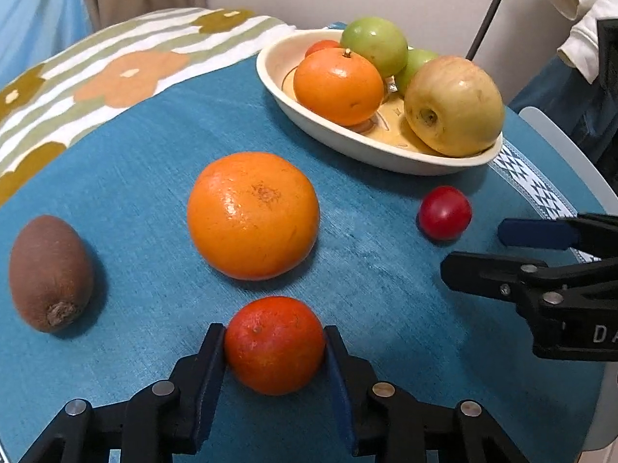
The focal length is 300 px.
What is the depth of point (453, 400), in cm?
11.4
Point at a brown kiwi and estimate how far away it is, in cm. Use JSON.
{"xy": [50, 267], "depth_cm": 10.5}
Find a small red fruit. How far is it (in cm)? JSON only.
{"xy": [445, 210], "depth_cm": 14.0}
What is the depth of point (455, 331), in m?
0.131
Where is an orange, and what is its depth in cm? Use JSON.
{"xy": [253, 208], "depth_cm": 10.9}
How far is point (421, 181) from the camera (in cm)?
17.8
